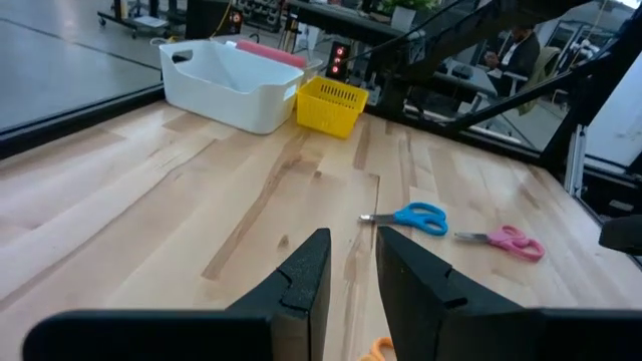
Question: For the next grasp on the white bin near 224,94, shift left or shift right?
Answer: Aligning the TCP with the white bin near 224,94 requires a shift to the left.

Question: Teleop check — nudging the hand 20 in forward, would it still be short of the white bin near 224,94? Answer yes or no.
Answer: no

